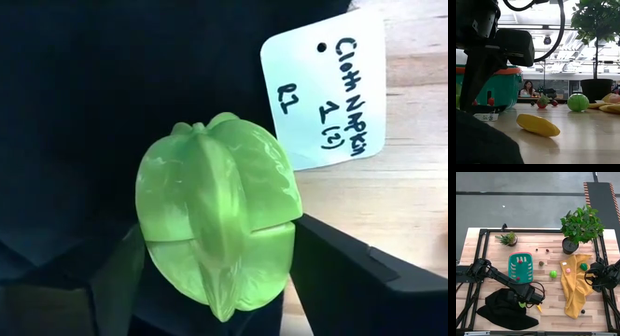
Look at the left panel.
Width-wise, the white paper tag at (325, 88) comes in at 4 cm.
